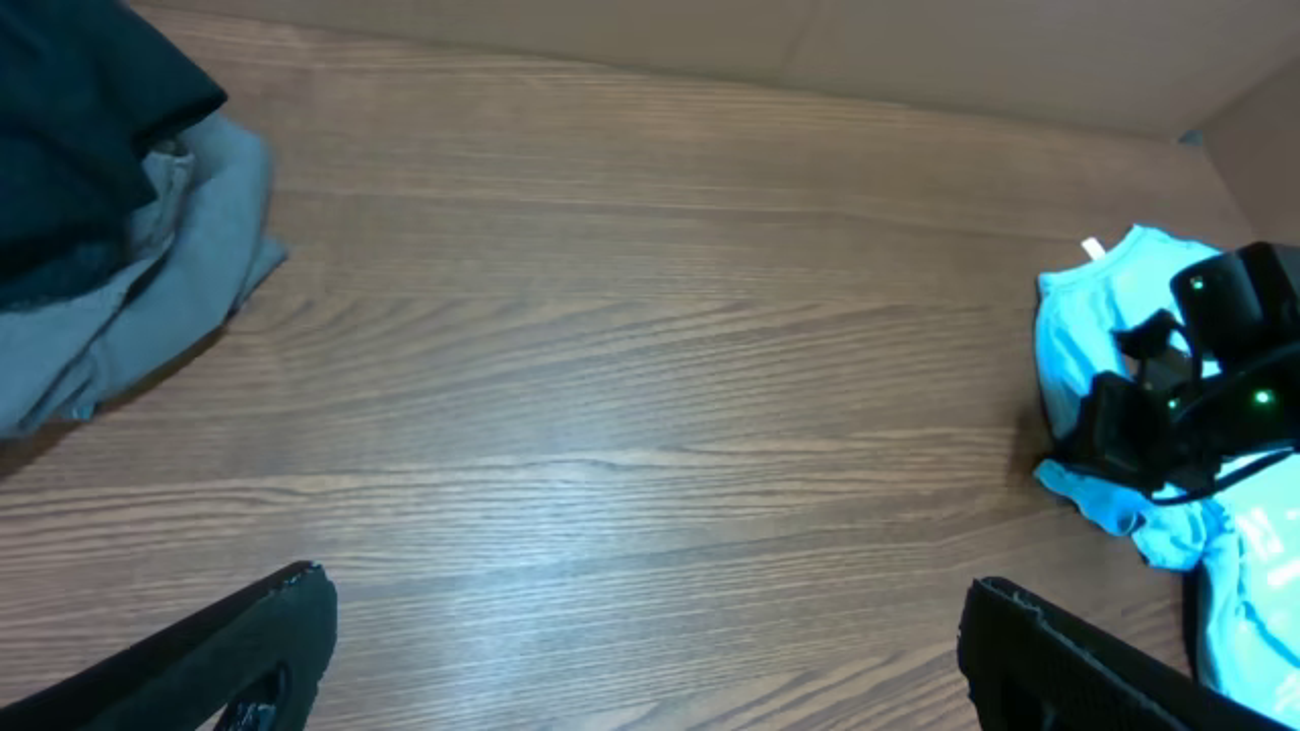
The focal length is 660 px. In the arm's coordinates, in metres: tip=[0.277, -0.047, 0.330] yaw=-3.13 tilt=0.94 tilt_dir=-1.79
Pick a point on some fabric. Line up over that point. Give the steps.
Fabric: pixel (88, 344)
Spot straight below the gripper: (471, 661)
Gap right in the image ≈ -0.217 m
Gap up in the image ≈ 0.145 m
Image right, in the arm's axes = (cos(yaw), sin(yaw)) = (cos(-3.13), sin(-3.13)) = (-1.000, -0.012)
Image up, in the arm's axes = (-sin(yaw), cos(yaw)) = (0.012, -1.000)
Move = gap right × image right + gap up × image up = -0.217 × (-1.000, -0.012) + 0.145 × (0.012, -1.000) = (0.219, -0.142) m
Goal = tip + move = (0.277, -0.047) + (0.219, -0.142) = (0.496, -0.189) m
Length of the move = √(0.219² + (-0.142)²) = 0.261 m
Lined up already (within 0.02 m)? 0.261 ≥ 0.02, so no
